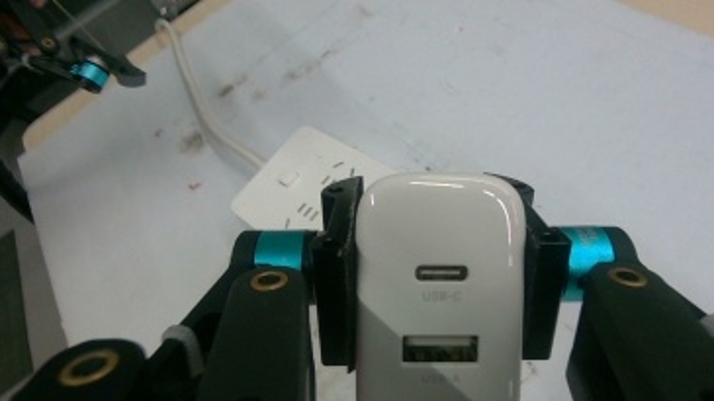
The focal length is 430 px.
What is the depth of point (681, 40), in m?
0.303
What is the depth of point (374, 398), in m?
0.090
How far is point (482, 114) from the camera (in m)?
0.320
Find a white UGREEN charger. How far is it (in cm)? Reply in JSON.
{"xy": [439, 235], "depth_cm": 8.6}
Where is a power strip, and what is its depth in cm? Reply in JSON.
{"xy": [315, 161], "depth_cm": 30.3}
